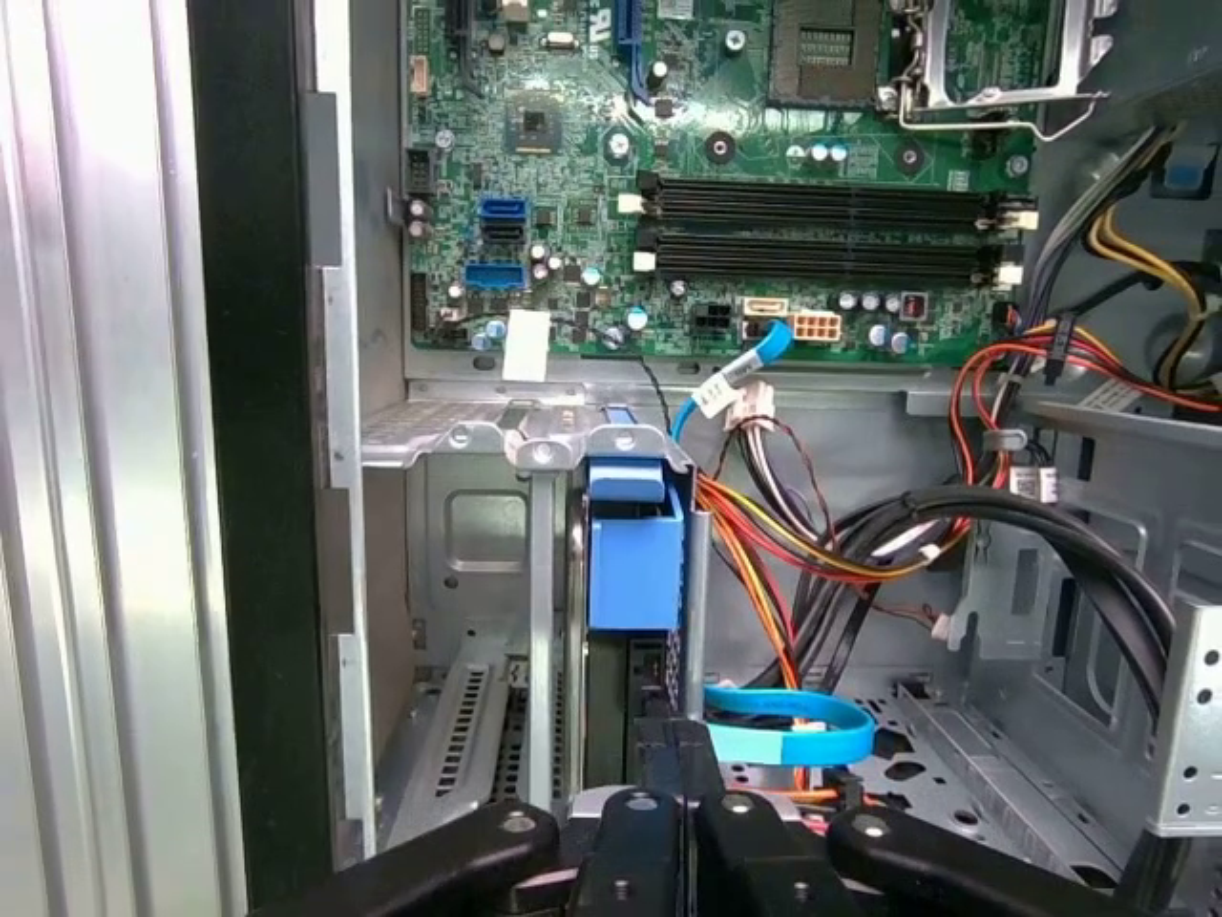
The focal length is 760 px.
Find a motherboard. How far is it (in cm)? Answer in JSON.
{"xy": [676, 176], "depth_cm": 29.1}
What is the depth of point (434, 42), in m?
0.279
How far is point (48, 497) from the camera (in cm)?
14.5
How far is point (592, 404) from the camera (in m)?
0.312
